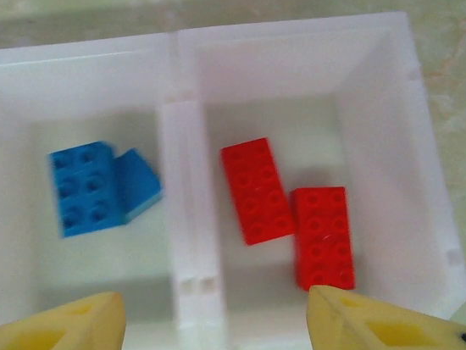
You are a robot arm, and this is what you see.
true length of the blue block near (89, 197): 5 cm.
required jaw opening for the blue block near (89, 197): 3 cm.
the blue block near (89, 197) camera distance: 18 cm.
